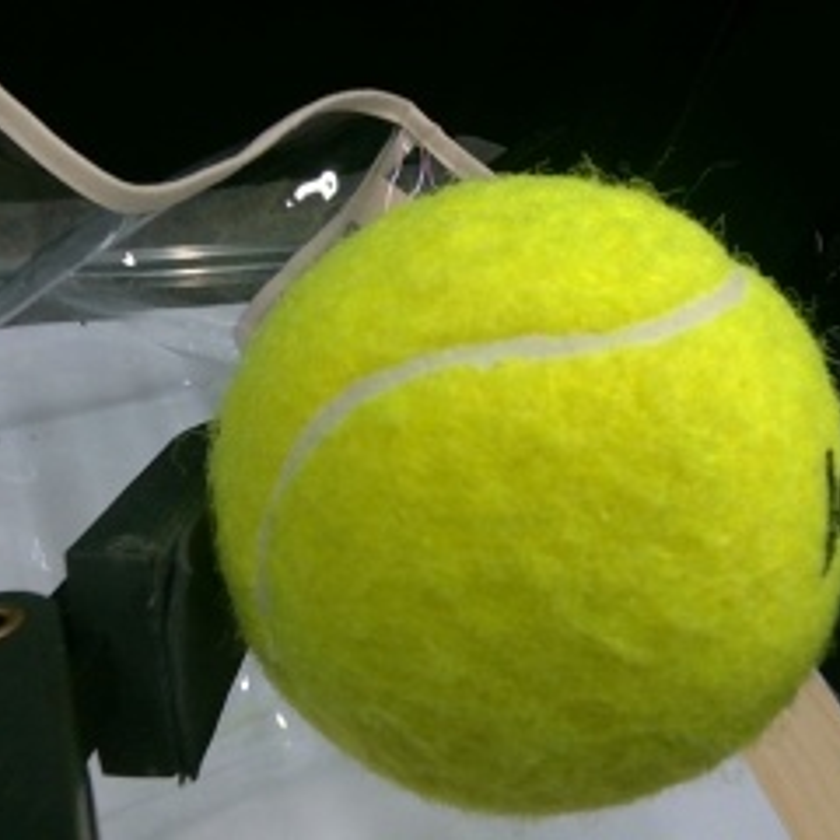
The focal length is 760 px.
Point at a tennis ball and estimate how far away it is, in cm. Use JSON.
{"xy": [530, 491], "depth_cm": 5.7}
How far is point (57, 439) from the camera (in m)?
0.38
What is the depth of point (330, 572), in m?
0.06
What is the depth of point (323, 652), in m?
0.07
